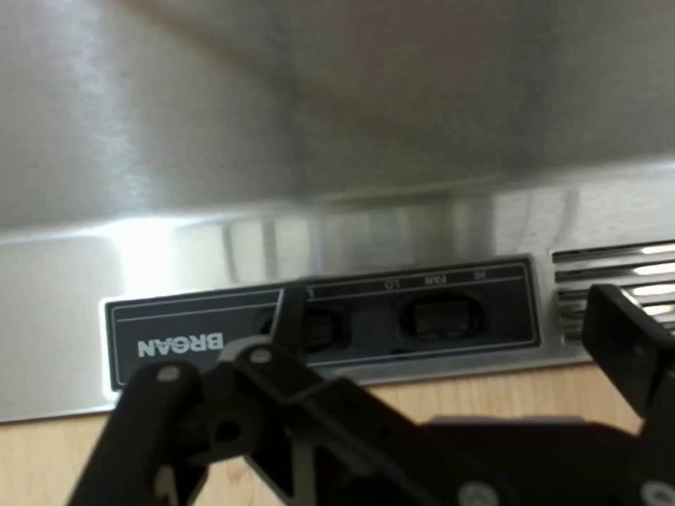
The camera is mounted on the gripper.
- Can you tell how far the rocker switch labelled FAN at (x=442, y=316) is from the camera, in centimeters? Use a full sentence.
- Along the camera's viewing axis, the rocker switch labelled FAN at (x=442, y=316) is 16.7 cm out.
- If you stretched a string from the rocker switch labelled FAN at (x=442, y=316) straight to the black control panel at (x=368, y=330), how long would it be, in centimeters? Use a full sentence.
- Between the rocker switch labelled FAN at (x=442, y=316) and the black control panel at (x=368, y=330), the distance is 2.5 cm.
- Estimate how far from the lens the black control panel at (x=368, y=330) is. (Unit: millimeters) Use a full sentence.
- The black control panel at (x=368, y=330) has a depth from the camera of 172 mm.
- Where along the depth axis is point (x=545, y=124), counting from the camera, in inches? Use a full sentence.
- From where the picture was taken, point (x=545, y=124) is about 5.7 in away.
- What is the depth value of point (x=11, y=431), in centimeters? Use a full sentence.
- The distance between the lens and point (x=11, y=431) is 18.1 cm.
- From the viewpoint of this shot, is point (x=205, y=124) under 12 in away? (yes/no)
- Yes
